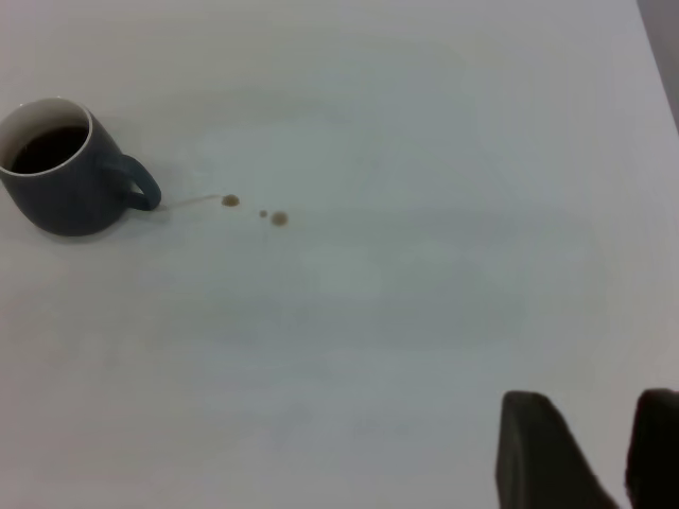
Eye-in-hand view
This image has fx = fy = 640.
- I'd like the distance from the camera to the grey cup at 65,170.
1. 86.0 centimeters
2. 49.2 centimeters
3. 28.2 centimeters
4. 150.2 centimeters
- 2
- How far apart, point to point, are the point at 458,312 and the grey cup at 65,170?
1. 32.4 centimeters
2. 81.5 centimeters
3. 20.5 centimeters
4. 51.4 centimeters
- 1
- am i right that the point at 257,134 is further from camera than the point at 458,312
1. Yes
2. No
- 1
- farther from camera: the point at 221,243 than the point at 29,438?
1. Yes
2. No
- 1
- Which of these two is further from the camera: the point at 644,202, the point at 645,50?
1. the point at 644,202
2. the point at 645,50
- 2
